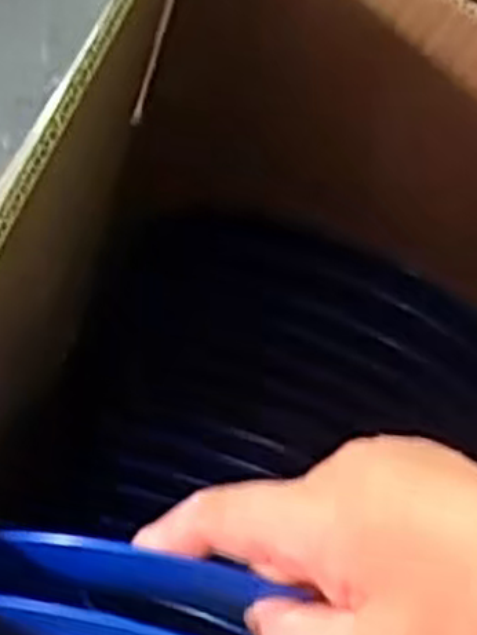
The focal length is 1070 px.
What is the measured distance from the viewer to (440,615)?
27.7 cm

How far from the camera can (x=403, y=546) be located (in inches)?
11.16

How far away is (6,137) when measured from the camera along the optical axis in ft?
1.980

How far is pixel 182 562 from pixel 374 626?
0.067m

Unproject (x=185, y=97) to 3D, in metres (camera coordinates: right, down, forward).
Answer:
(-0.026, -0.107, 0.549)

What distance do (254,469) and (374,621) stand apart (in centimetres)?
30.3

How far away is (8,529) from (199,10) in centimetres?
25.9

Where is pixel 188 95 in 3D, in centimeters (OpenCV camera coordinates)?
(-2.5, -10.7, 54.6)

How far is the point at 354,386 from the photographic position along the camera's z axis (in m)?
0.611

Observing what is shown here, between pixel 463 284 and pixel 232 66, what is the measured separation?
0.190 meters

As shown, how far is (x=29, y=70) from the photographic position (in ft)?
2.054

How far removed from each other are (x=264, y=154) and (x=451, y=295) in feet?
0.460

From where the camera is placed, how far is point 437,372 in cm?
62.1

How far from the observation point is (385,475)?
0.991 ft

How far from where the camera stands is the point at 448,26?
44.6 centimetres

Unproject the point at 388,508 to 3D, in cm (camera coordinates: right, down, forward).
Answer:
(4.2, 5.3, 29.3)

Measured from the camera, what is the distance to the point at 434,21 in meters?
0.447
